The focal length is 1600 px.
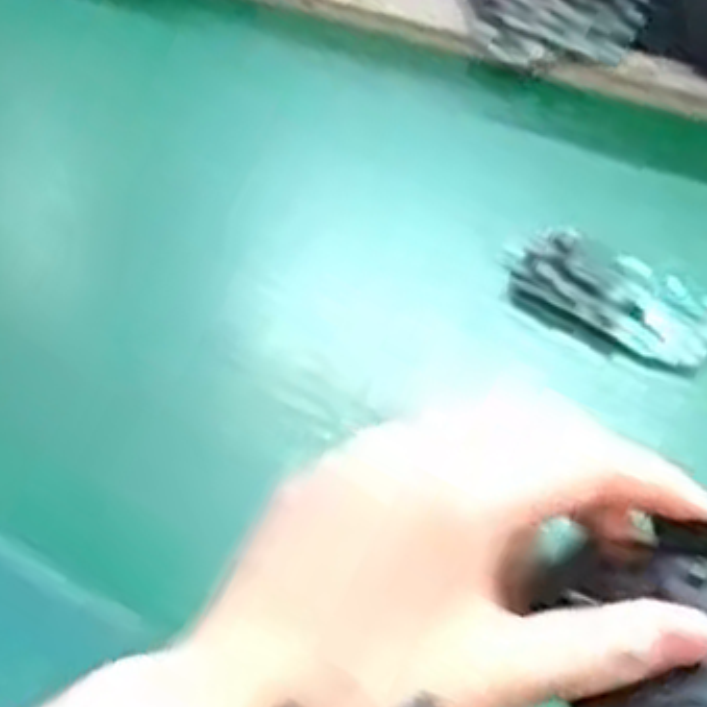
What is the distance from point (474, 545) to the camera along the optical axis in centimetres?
36.6

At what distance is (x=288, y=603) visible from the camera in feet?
1.233

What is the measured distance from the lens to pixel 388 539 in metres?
0.371

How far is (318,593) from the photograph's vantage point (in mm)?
374

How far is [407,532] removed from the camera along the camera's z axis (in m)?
0.366

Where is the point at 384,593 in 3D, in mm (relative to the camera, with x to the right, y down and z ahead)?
(7, 54, 365)

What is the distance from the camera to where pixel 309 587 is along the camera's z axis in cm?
37.6

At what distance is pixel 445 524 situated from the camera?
36.3cm

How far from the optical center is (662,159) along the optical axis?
0.829 meters

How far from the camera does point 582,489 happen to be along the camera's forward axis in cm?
39.1

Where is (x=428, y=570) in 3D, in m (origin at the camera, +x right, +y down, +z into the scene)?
(0.016, 0.049, 0.362)

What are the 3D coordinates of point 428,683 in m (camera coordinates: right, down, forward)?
(0.017, 0.074, 0.363)
